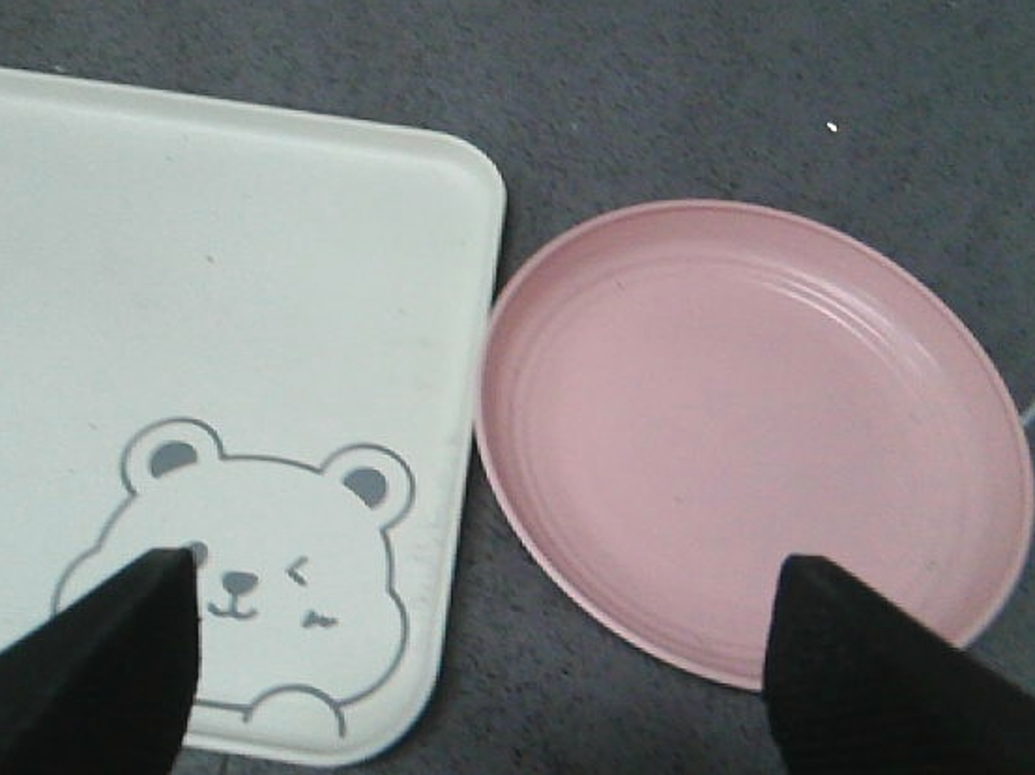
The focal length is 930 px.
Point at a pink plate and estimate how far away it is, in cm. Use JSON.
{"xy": [723, 390], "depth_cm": 36.7}
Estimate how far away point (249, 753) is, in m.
0.279
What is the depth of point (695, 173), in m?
0.439
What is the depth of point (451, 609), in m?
0.315
